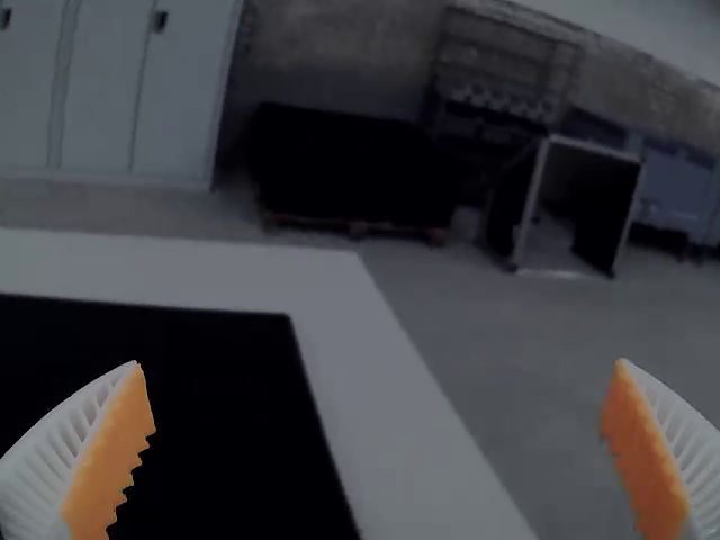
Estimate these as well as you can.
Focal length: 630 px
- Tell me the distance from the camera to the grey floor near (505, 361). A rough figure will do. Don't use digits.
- Two hundred thirty-four centimetres.
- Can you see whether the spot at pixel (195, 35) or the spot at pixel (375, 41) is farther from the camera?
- The spot at pixel (375, 41).
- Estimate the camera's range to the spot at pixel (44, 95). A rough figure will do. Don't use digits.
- Two hundred eighty centimetres.
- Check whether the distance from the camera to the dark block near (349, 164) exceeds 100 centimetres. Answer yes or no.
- Yes.
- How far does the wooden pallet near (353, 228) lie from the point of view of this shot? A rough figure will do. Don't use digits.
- Three hundred twenty-three centimetres.
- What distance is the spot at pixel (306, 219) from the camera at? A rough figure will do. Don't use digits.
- Three hundred twenty centimetres.
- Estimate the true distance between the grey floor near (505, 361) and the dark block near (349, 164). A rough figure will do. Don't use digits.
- One hundred thirty-six centimetres.
